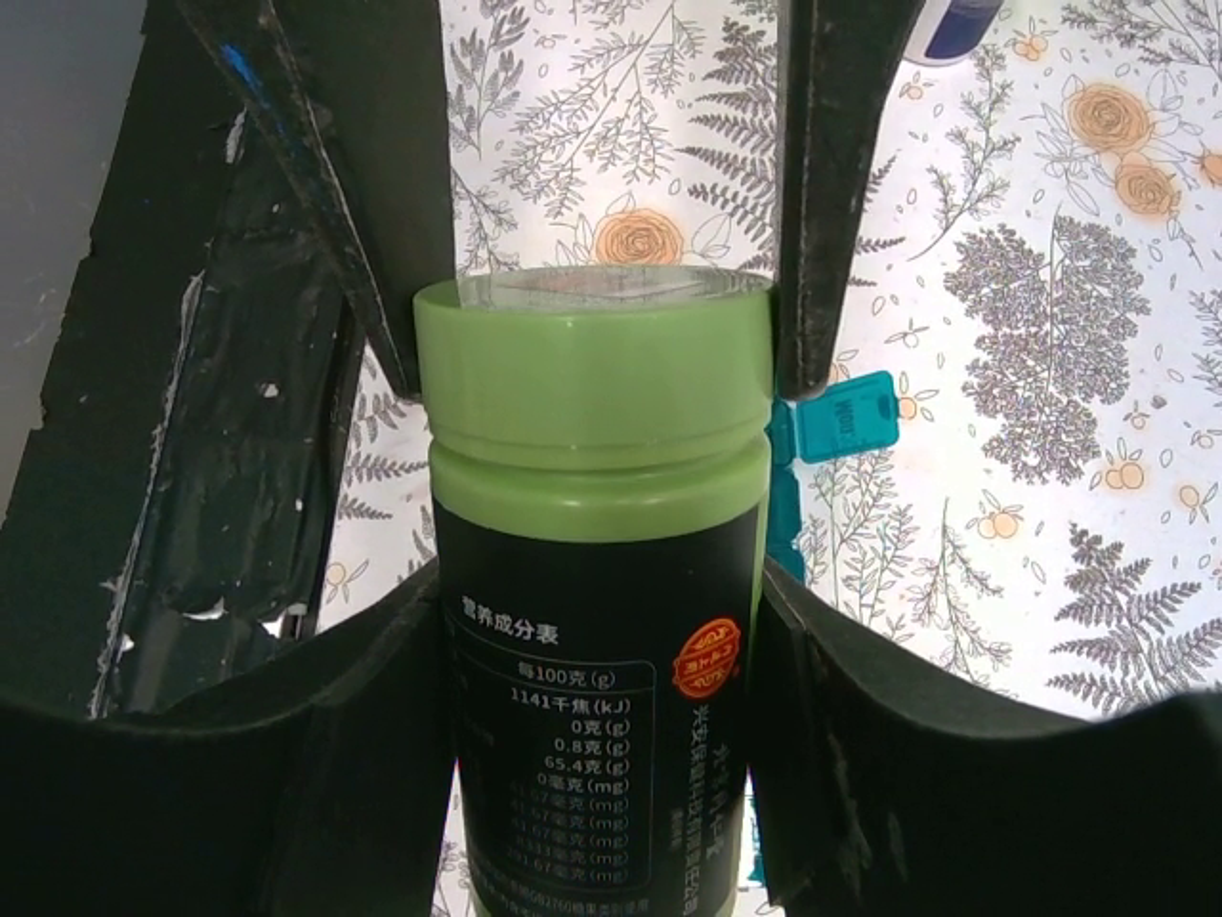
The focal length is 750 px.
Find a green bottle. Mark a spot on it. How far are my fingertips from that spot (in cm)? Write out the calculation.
Where the fingertips would meet: at (604, 563), depth ≈ 14.9 cm
Green bottle: at (600, 396), depth ≈ 8.5 cm
Forward = object depth − fingertip depth = 8.5 − 14.9 = -6.4 cm
Right of the fingertips ≈ 0.0 cm
Down from the fingertips ≈ -2.7 cm
Distance = √(forward² + right² + down²) = √((-6.4)² + 0.0² + (-2.7)²) = 6.9 cm
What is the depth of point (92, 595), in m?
0.288
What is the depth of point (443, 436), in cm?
9.8
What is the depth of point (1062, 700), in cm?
28.2
